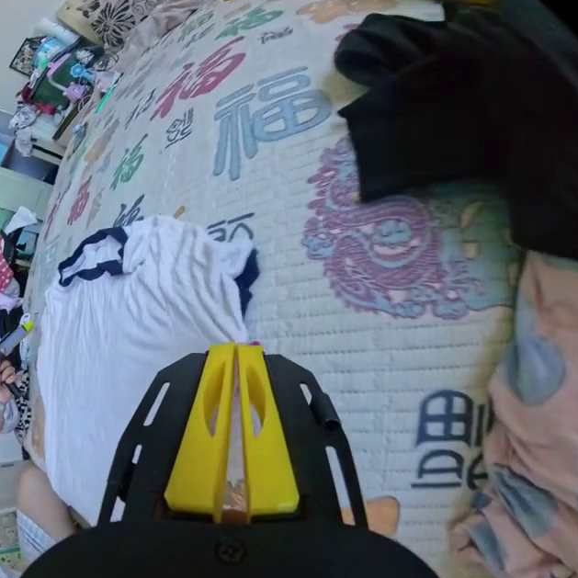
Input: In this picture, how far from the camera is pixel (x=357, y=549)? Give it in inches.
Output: 1.4in.
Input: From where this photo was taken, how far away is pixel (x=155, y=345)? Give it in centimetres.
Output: 24.0cm.
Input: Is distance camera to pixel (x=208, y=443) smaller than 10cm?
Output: Yep.
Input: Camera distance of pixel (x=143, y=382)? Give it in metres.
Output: 0.234m.
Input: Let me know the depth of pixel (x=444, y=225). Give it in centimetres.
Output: 16.8cm.
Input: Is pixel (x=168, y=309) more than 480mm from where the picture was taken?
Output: Nope.
